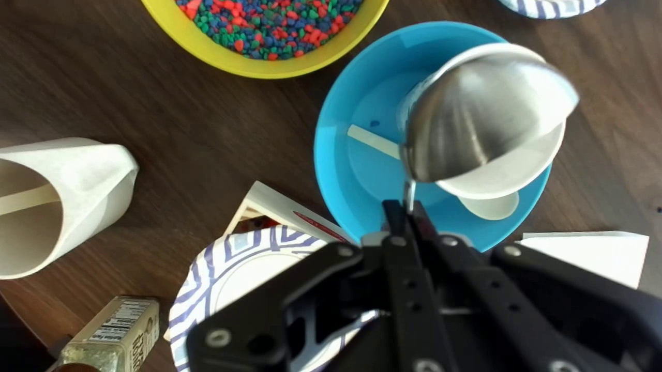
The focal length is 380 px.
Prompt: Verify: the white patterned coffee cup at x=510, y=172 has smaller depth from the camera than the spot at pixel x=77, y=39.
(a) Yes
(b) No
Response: a

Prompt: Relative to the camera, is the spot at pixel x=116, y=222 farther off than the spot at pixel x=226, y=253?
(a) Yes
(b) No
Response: a

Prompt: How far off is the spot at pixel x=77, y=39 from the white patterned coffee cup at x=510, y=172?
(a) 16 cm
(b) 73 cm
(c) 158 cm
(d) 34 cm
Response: d

